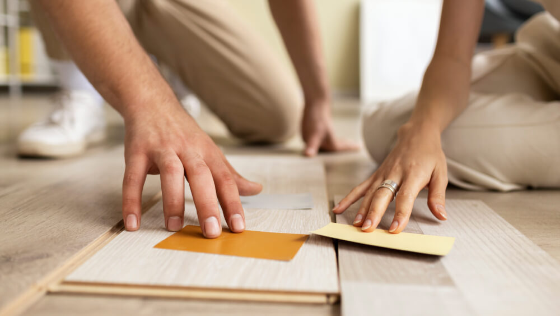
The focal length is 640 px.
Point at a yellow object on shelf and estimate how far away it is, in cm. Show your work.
Location: (26, 52)
Edges: (26, 27), (27, 78)
Size in pixels = sqrt((27 - 26)^2 + (78 - 27)^2) = 51 px
Actual size ≈ 25.1 cm
Distance = focal length * actual size / size in pixels = 640 * 25.1 / 51 = 315.0 cm
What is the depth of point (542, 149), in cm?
83.7
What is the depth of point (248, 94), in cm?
132.6
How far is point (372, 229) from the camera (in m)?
0.62
